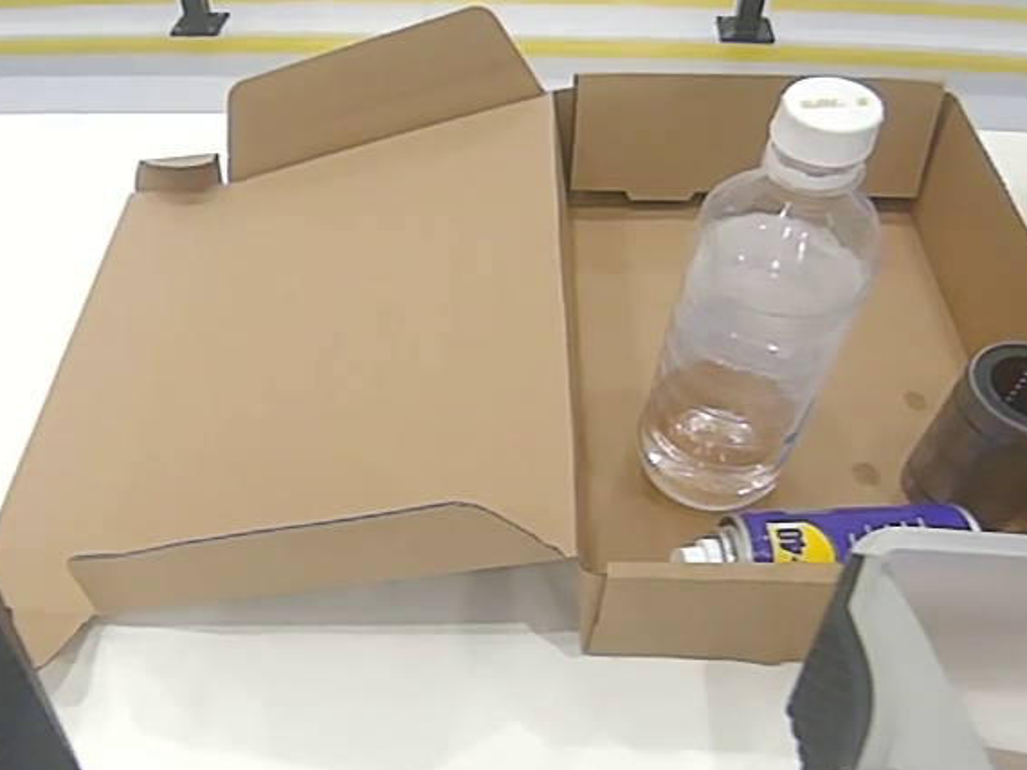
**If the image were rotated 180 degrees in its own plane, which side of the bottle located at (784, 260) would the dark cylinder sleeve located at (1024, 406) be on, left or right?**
left

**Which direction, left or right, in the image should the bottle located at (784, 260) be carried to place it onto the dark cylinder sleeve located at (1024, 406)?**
right

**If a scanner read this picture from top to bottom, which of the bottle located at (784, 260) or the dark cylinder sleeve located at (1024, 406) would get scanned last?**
the dark cylinder sleeve

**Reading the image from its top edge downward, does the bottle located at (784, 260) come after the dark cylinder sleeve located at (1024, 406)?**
no

